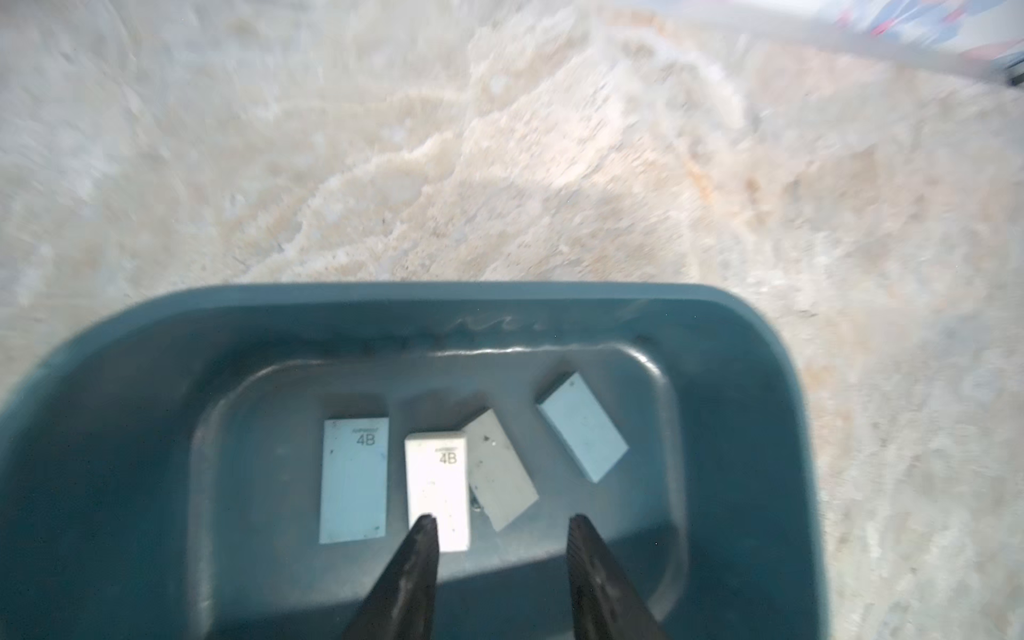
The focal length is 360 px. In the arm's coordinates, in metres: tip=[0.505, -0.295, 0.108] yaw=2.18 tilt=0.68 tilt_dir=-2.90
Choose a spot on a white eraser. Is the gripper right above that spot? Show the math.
White eraser: pixel (438, 487)
Spot straight below the gripper: (469, 478)
Offset right in the image ≈ -0.013 m
Offset up in the image ≈ -0.002 m
Image right, in the arm's axes = (cos(yaw), sin(yaw)) = (cos(2.18), sin(2.18)) = (-0.572, 0.820)
Image up, in the arm's axes = (-sin(yaw), cos(yaw)) = (-0.820, -0.572)
Move = offset right × image right + offset up × image up = -0.013 × (-0.572, 0.820) + (-0.002) × (-0.820, -0.572) = (0.009, -0.010) m
Target = tip + move = (0.505, -0.295) + (0.009, -0.010) = (0.514, -0.305) m
Distance to move = √(0.009² + (-0.010)²) = 0.013 m
Lined up (within 0.02 m)? 0.013 < 0.02, so yes
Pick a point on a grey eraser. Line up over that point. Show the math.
Grey eraser: pixel (499, 471)
Spot straight below the gripper: (469, 478)
Offset right in the image ≈ 0.015 m
Offset up in the image ≈ 0.001 m
Image right, in the arm's axes = (cos(yaw), sin(yaw)) = (cos(2.18), sin(2.18)) = (-0.572, 0.820)
Image up, in the arm's axes = (-sin(yaw), cos(yaw)) = (-0.820, -0.572)
Move = offset right × image right + offset up × image up = 0.015 × (-0.572, 0.820) + 0.001 × (-0.820, -0.572) = (-0.009, 0.012) m
Target = tip + move = (0.505, -0.295) + (-0.009, 0.012) = (0.496, -0.283) m
Distance to move = √((-0.009)² + 0.012²) = 0.015 m
Lined up already (within 0.02 m)? 0.015 < 0.02, so yes
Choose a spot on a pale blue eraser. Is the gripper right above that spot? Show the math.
Pale blue eraser: pixel (355, 481)
Spot straight below the gripper: (469, 478)
Offset right in the image ≈ -0.045 m
Offset up in the image ≈ 0.001 m
Image right, in the arm's axes = (cos(yaw), sin(yaw)) = (cos(2.18), sin(2.18)) = (-0.572, 0.820)
Image up, in the arm's axes = (-sin(yaw), cos(yaw)) = (-0.820, -0.572)
Move = offset right × image right + offset up × image up = -0.045 × (-0.572, 0.820) + 0.001 × (-0.820, -0.572) = (0.025, -0.037) m
Target = tip + move = (0.505, -0.295) + (0.025, -0.037) = (0.530, -0.332) m
Distance to move = √(0.025² + (-0.037)²) = 0.045 m
Lined up (within 0.02 m)? 0.045 ≥ 0.02, so no
